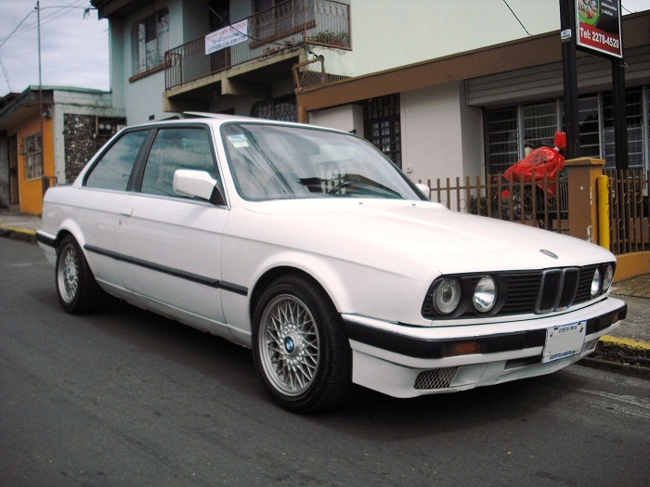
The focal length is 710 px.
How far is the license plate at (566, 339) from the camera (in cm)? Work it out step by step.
Edges: (542, 362), (586, 322)
True size ≈ 24.1 cm
Apparent size = √((586 - 542)² + (362 - 322)²) = 59 px
Distance from the camera = focal length · true size / apparent size = 710 · 24.1 / 59 = 290.0 cm
